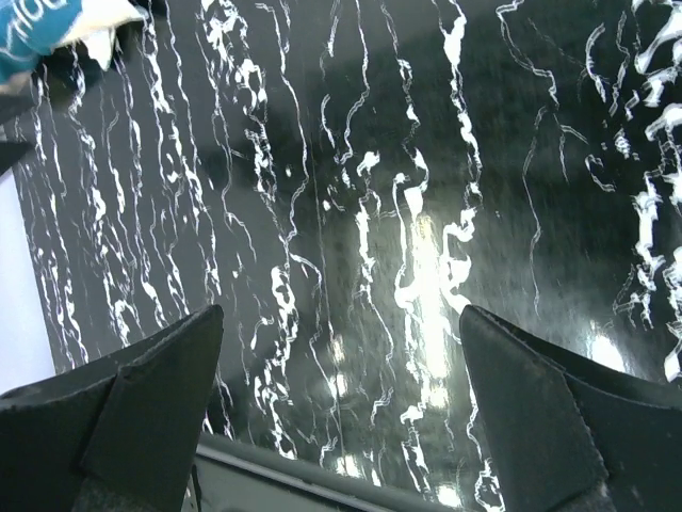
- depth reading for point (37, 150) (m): 0.607
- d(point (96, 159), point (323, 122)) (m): 0.354
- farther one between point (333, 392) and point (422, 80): point (333, 392)
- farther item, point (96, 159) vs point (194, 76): point (96, 159)
